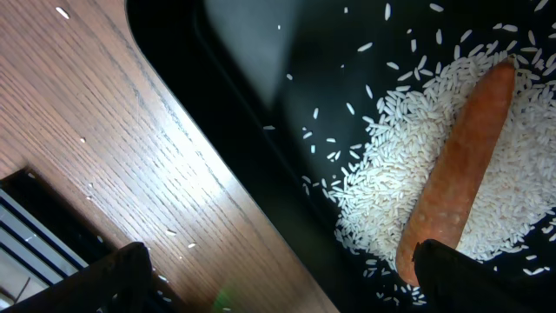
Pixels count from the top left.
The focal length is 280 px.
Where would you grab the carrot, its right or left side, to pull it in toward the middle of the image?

left

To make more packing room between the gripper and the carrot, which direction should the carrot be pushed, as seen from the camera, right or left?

right

